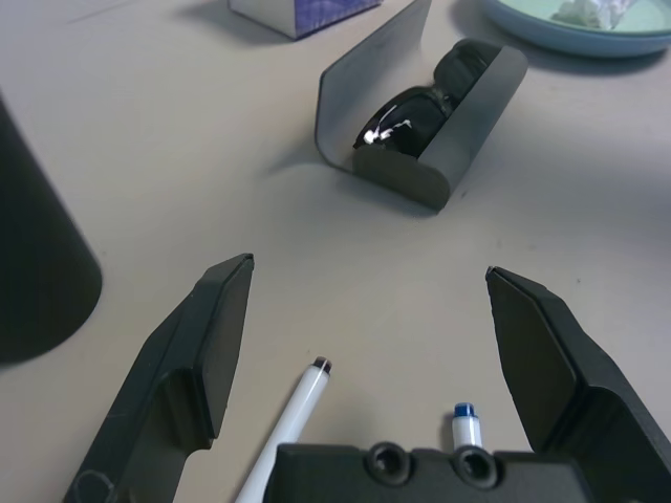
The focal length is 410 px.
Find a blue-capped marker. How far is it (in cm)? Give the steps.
Pixel: (464, 421)
Edges: (451, 427), (480, 423)
Size in the image = √((480 − 451)² + (427 − 423)²) = 29 px
Real size ≈ 1.1 cm
Distance from the camera = focal length × real size / size in the image = 410 × 1.1 / 29 = 15.6 cm
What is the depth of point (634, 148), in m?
0.276
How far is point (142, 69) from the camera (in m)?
0.331
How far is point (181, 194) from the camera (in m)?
0.245
